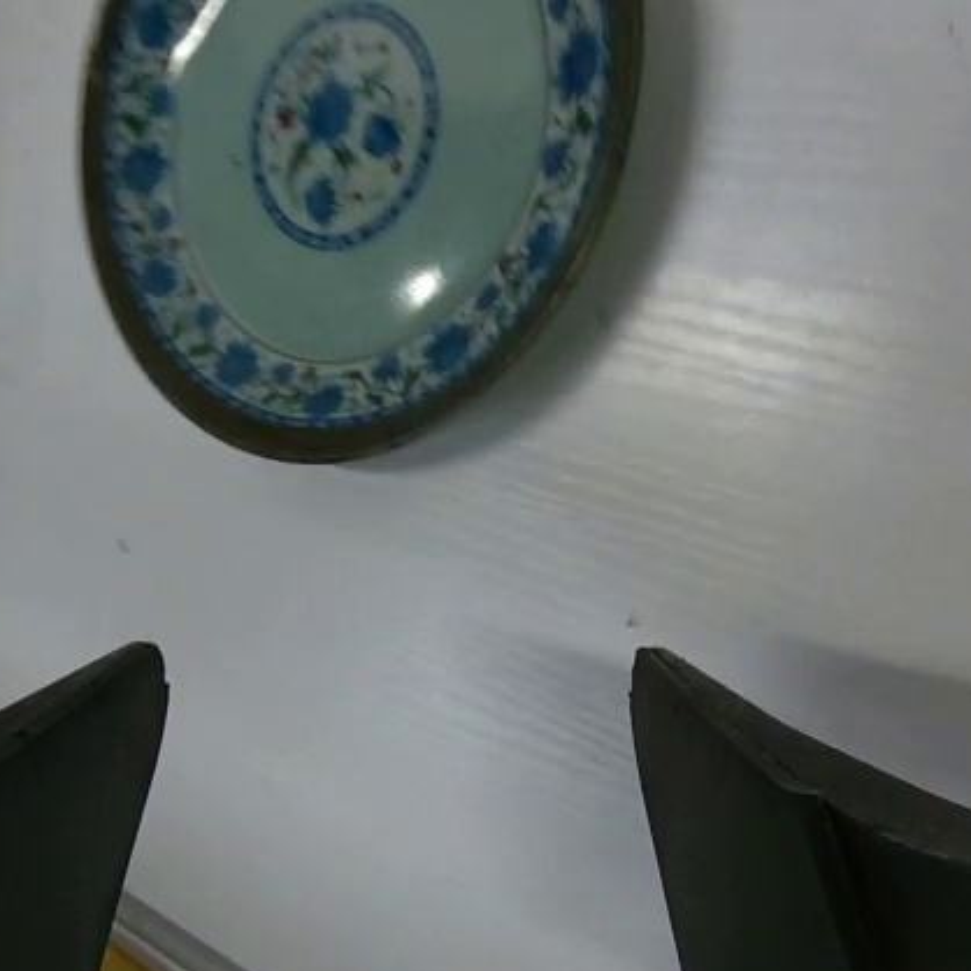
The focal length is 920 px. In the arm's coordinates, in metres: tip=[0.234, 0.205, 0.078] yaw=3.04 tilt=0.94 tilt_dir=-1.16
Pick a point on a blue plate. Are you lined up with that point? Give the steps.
Blue plate: at (344, 198)
Going straight down, the gripper lands at: (549, 621)
Offset right in the picture: about -0.050 m
Offset up in the picture: about 0.094 m
Picture right, in the arm's axes = (cos(yaw), sin(yaw)) = (cos(3.04), sin(3.04)) = (-0.995, 0.101)
Picture up, in the arm's axes = (-sin(yaw), cos(yaw)) = (-0.101, -0.995)
Move = offset right * picture right + offset up * picture up = -0.050 * (-0.995, 0.101) + 0.094 * (-0.101, -0.995) = (0.040, -0.099) m
New position = tip + move = (0.234, 0.205) + (0.040, -0.099) = (0.274, 0.106) m
Distance to move = sqrt(0.040^2 + (-0.099)^2) = 0.107 m
Lined up (within 0.02 m)? 0.107 >= 0.02, so no
